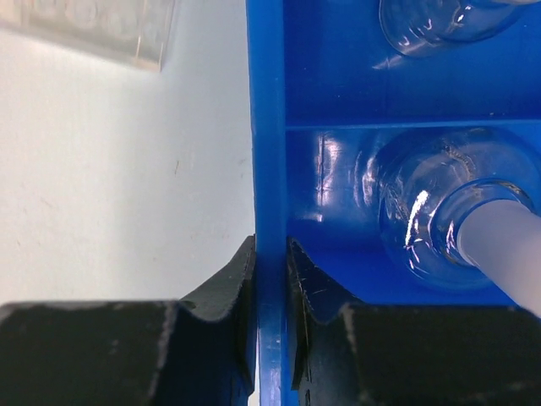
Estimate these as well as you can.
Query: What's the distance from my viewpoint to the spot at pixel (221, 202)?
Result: 0.204 metres
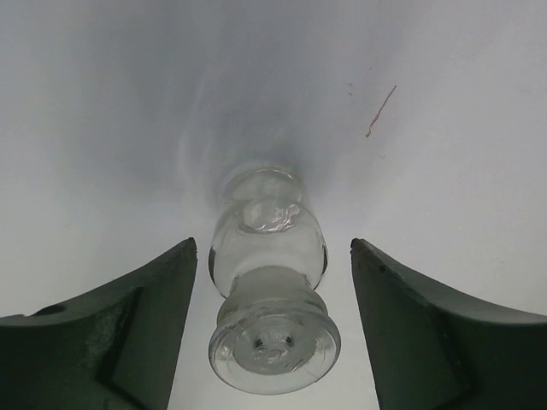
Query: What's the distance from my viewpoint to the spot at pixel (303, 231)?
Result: 0.127 metres
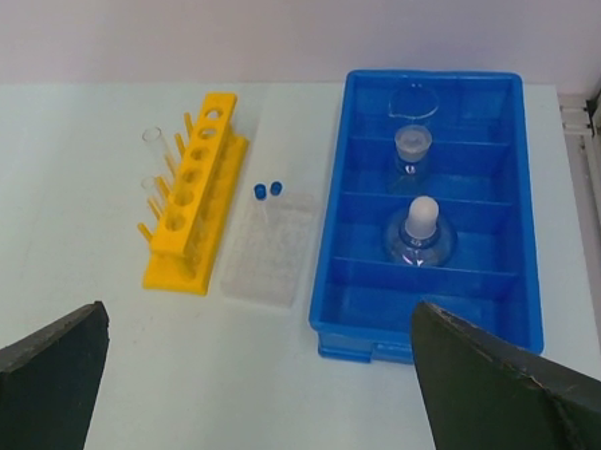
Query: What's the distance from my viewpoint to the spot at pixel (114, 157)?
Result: 0.724 metres
